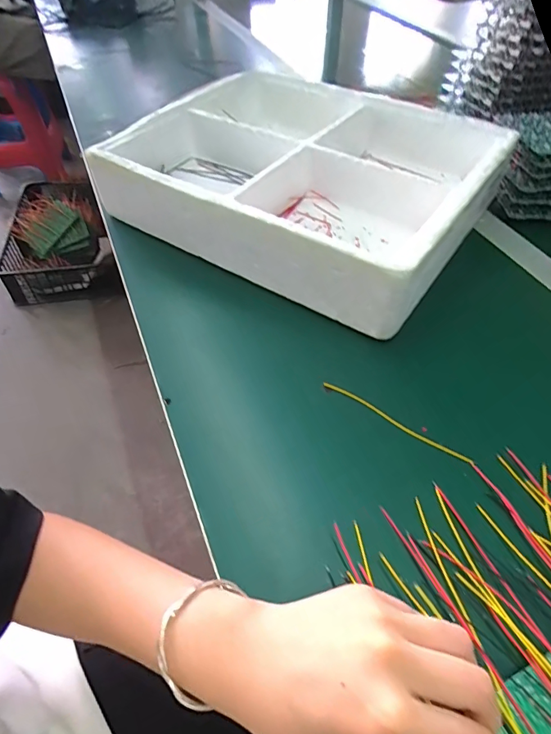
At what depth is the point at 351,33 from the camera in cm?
135.9

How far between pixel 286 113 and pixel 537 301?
51.9 centimetres

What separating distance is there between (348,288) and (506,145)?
26.9cm

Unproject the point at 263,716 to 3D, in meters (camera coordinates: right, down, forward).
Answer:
(-0.005, 0.162, 0.204)

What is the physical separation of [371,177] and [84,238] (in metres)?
1.428

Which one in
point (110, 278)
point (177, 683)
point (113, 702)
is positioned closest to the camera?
point (177, 683)

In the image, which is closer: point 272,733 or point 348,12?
point 272,733

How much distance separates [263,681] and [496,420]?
12.73 inches

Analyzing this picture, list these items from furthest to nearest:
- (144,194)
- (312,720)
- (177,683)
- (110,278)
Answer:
(110,278) → (144,194) → (177,683) → (312,720)

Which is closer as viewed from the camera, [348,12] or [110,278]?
[348,12]

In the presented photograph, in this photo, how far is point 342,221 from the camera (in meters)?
0.474

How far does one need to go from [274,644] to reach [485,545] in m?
0.153

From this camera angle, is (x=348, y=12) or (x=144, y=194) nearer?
(x=144, y=194)

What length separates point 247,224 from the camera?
1.316 ft

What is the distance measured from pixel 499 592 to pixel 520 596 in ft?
0.037

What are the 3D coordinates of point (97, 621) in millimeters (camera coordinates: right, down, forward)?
(-110, 158, 273)

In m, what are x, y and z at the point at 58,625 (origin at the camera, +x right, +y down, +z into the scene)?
(-0.132, 0.158, 0.269)

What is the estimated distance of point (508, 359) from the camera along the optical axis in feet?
1.399

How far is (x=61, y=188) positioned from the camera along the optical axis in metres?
1.735

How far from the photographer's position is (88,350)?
1.509 meters

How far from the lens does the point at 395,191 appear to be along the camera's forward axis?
0.444m

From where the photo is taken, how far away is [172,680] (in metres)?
0.219

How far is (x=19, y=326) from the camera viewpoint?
63.99 inches
